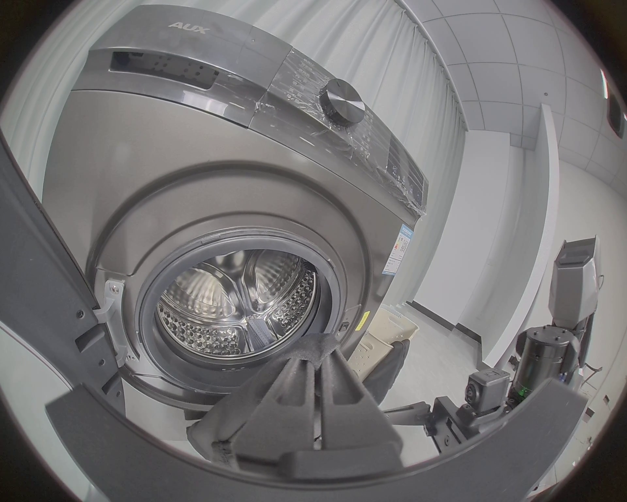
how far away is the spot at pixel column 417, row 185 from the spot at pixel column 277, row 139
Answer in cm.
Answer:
30 centimetres
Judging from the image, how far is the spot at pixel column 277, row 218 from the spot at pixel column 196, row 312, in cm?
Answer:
45 centimetres
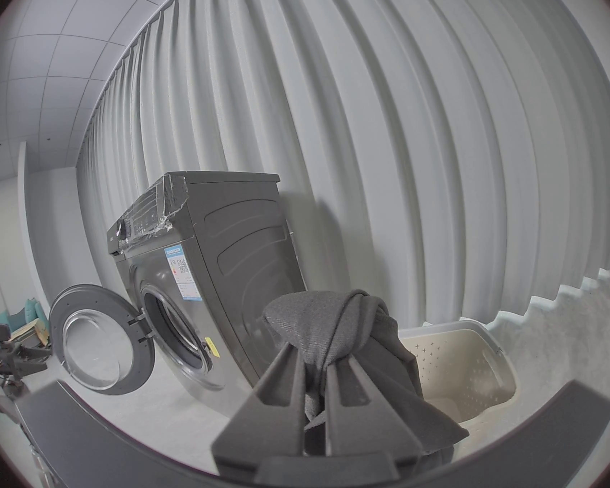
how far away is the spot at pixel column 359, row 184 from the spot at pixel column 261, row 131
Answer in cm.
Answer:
48 centimetres
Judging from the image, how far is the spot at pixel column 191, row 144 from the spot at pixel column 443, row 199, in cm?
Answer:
130 centimetres
